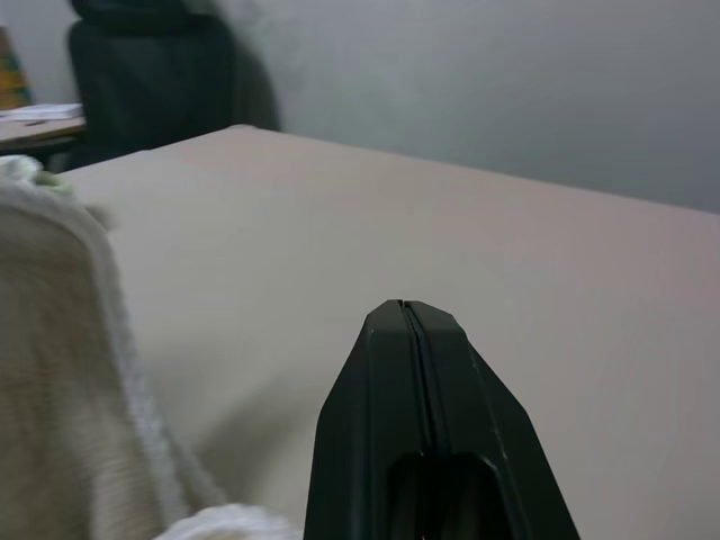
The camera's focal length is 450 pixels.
The actual distance between the point at [482, 374] and the point at [385, 385] is close to 16 mm.
The estimated depth of the point at [430, 341] from the camera is 74 mm.
The point at [388, 334] appears at a camera distance of 75 mm.
The vector from the point at [430, 341] to the point at [323, 432] has a length of 23 mm.
As far as I can tell, the point at [482, 374] is 69 mm from the camera.
The estimated depth of the point at [438, 320] from the camera is 80 mm.
The camera is separated from the point at [323, 432] by 64 mm.
